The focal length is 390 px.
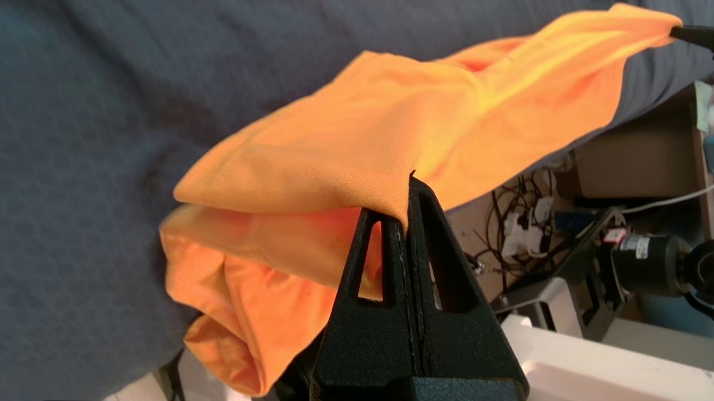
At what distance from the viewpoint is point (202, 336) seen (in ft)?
0.742

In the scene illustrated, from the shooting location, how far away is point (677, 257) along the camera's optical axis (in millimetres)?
495

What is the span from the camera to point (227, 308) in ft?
0.678

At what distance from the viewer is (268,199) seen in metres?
0.144

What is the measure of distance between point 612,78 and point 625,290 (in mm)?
298

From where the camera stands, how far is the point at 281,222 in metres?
0.153

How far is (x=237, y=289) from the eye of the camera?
19.5 cm

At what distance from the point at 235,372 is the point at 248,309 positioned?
0.053 m

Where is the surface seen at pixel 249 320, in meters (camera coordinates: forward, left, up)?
(0.198, 0.054, -0.061)

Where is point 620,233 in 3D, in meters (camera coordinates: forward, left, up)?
(0.567, -0.390, -0.049)

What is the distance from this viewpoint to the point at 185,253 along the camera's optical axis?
18.8 cm

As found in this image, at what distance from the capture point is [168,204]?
0.196 metres
